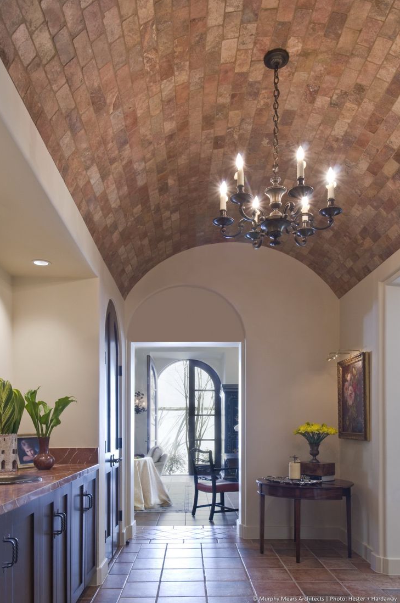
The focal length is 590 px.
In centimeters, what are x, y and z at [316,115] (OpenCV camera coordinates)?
(79, -125, 395)

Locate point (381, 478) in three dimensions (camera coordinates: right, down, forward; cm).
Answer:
(157, 152, 505)

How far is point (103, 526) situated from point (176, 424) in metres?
8.11

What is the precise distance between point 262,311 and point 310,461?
1.72 m

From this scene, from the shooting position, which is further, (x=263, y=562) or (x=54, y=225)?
(x=263, y=562)

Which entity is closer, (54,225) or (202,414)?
(54,225)

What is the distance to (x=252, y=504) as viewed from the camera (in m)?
6.38

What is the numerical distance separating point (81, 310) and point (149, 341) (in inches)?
79.8

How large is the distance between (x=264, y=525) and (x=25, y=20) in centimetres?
524

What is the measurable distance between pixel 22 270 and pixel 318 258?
10.9 ft

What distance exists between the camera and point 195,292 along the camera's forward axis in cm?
682

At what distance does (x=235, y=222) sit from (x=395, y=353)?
2.22 m

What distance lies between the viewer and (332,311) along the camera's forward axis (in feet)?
22.2

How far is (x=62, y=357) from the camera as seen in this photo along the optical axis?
4.68 m

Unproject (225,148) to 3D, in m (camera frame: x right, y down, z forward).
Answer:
(0.19, -1.16, 4.45)

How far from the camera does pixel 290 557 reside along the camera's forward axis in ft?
18.2

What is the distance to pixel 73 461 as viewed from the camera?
4515 millimetres

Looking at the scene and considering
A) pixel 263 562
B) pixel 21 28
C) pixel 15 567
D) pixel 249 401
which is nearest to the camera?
pixel 21 28

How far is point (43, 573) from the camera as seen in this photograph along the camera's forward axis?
3041 millimetres

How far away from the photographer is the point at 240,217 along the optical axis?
247 inches

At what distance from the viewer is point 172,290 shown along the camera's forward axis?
6816mm

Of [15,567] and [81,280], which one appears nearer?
[15,567]

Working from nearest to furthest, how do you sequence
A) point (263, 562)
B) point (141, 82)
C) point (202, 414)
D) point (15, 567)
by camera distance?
1. point (15, 567)
2. point (141, 82)
3. point (263, 562)
4. point (202, 414)
